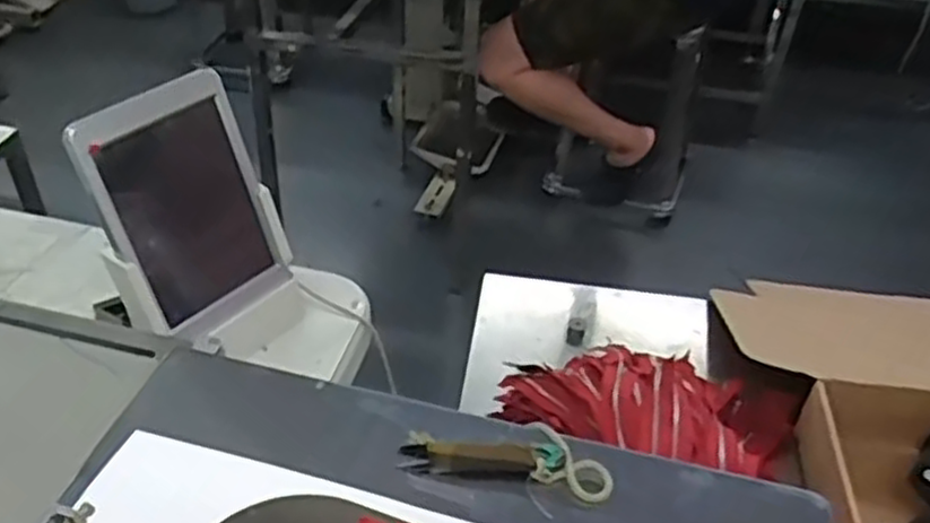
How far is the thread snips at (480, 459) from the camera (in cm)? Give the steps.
Edge pixels: (401, 455), (563, 459)
Real size ≈ 10.5 cm
Apparent size = √((563 - 401)² + (459 - 455)²) = 162 px
Focal length ≈ 820 px
Depth = focal length · real size / apparent size = 820 · 10.5 / 162 = 53.1 cm
